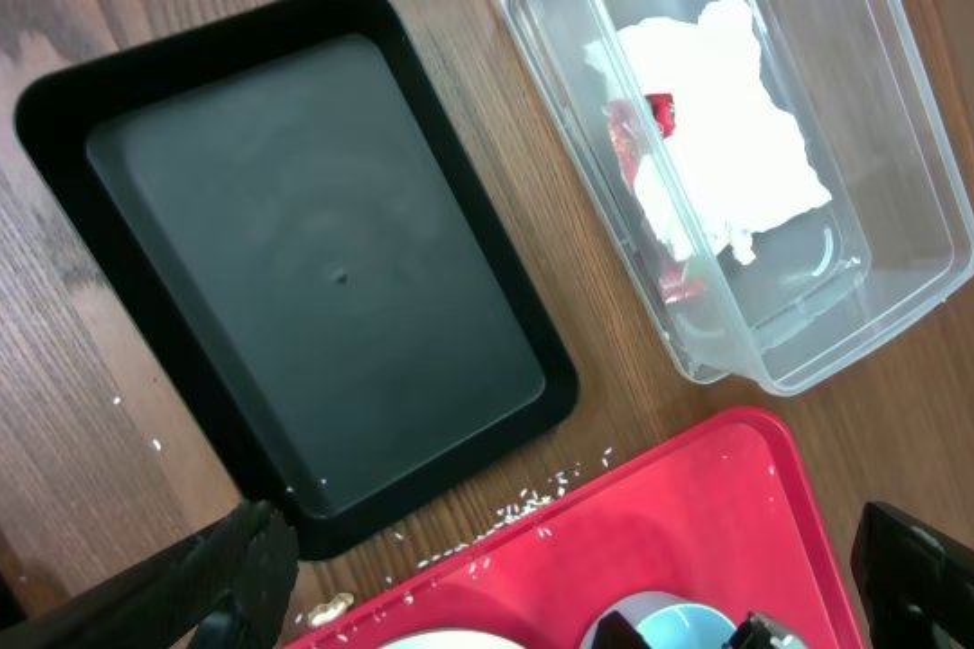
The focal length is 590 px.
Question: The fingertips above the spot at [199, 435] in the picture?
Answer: no

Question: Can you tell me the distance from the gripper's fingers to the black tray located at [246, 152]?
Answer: approximately 325 millimetres

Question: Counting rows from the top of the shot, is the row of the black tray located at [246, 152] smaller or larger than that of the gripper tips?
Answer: smaller

